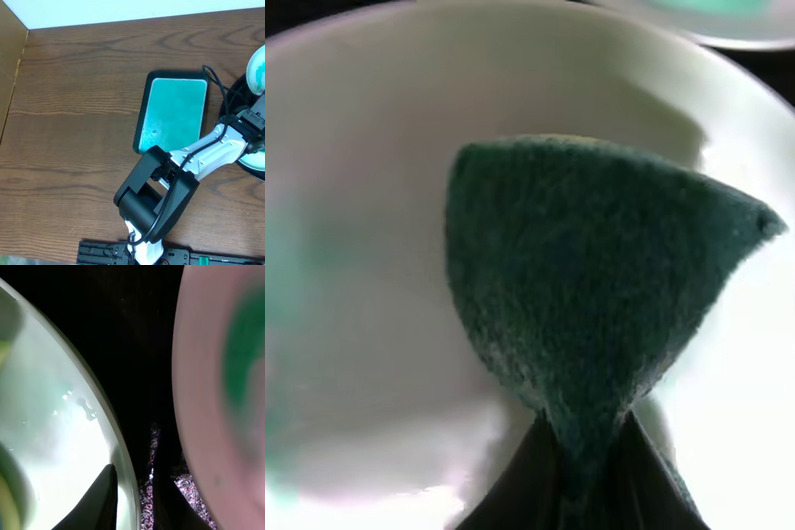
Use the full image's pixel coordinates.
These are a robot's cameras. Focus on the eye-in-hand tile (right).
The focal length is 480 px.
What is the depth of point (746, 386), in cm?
12.7
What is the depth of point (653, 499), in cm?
6.0
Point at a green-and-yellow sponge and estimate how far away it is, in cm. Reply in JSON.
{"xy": [582, 295], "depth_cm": 7.7}
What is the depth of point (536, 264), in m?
0.079
